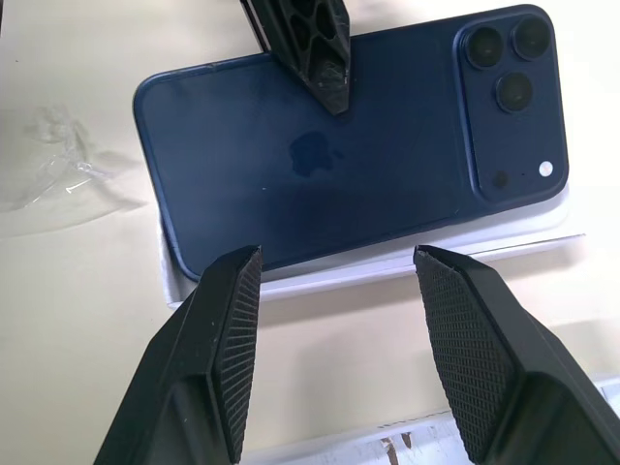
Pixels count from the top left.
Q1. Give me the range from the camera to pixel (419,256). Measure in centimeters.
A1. 10.0 cm

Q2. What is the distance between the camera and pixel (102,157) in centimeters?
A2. 16.3 cm

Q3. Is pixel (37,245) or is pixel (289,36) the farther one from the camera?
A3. pixel (37,245)

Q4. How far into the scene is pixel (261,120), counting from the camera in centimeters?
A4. 13.4 cm

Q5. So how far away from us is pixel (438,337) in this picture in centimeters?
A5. 8.7 cm

